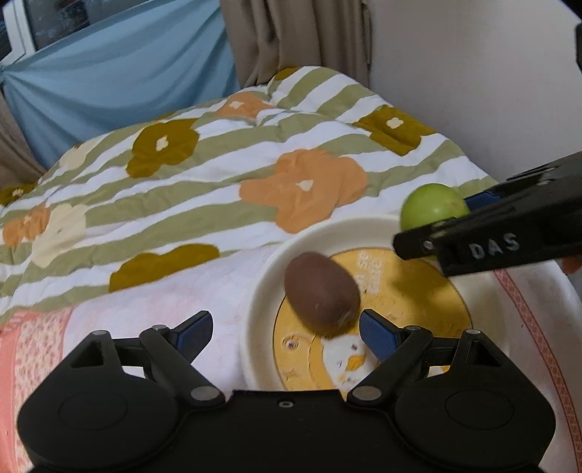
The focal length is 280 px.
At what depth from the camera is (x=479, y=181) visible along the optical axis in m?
0.504

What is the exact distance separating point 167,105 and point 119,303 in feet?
3.961

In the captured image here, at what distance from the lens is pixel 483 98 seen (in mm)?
620

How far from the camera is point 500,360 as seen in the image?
2.56 inches

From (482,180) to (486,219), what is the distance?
0.569 m

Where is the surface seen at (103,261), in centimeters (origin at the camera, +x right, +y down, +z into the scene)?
(-43.5, 5.2, 52.9)

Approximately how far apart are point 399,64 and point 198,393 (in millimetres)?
1241

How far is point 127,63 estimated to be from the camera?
898mm

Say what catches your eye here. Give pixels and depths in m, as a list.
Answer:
- plate (262, 291): 0.196 m
- brown egg-shaped fruit (320, 293): 0.182 m

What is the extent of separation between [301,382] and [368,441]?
0.144 m

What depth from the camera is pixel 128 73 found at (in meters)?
0.935

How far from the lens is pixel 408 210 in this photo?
16.8 cm

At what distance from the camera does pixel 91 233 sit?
22.05 inches

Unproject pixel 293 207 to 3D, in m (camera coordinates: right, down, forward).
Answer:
(0.005, -0.058, 0.551)

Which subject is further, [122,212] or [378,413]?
[122,212]

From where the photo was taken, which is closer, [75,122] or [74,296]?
[74,296]

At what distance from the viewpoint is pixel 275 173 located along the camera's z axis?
62.8cm

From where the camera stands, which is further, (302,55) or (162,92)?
(162,92)
